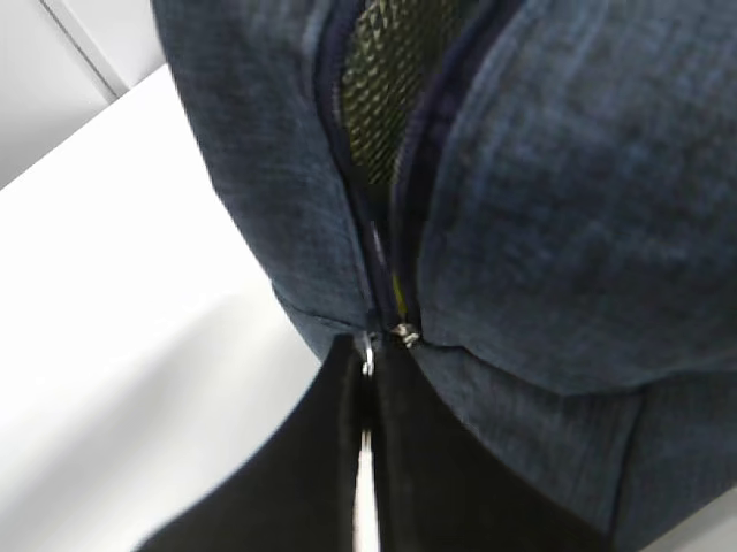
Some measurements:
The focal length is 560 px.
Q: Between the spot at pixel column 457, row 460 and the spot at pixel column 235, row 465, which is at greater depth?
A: I'd go with the spot at pixel column 235, row 465.
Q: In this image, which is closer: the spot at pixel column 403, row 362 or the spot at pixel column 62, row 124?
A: Looks like the spot at pixel column 403, row 362.
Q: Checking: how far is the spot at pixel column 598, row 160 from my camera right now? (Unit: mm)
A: Roughly 69 millimetres from the viewpoint.
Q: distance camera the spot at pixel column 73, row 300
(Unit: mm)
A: The camera is 395 millimetres from the spot at pixel column 73, row 300.
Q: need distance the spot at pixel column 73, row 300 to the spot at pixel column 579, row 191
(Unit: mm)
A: The distance is about 400 millimetres.
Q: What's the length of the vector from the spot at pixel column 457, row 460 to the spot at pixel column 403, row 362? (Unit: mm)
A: Estimated: 29 millimetres.
